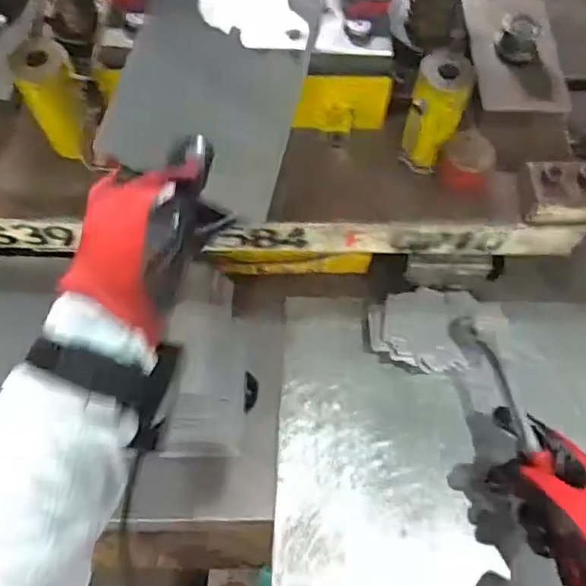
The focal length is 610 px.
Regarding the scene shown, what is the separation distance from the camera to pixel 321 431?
56.2 cm

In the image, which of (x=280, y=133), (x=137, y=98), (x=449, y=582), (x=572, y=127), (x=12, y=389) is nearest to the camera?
(x=12, y=389)

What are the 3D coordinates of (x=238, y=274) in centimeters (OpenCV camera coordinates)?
(-5.1, -1.8, 57.6)

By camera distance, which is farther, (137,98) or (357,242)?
(357,242)

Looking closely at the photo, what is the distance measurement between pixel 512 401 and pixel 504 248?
0.134 m

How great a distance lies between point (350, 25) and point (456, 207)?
0.180 meters

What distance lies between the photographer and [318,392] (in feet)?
1.881

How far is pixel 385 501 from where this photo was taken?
53.7cm

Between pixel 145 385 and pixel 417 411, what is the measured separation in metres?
0.289

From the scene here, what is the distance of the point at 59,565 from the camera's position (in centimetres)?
31.3

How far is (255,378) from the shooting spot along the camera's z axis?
0.571 metres

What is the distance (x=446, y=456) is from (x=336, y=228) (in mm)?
228

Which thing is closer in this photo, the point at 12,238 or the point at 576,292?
the point at 12,238

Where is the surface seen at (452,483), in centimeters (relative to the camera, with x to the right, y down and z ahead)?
(14.1, 16.8, 53.9)

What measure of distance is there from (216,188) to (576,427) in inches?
15.57

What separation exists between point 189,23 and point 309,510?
1.309 ft

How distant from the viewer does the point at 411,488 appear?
1.778ft

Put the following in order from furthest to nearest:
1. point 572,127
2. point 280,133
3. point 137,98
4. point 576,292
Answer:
point 572,127
point 576,292
point 280,133
point 137,98

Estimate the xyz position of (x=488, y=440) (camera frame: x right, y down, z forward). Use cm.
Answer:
(17.7, 13.2, 54.5)

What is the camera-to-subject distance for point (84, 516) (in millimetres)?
328

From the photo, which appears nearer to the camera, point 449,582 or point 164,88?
point 164,88

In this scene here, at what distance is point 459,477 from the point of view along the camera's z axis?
54.0 centimetres

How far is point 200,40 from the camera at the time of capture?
41.0 cm
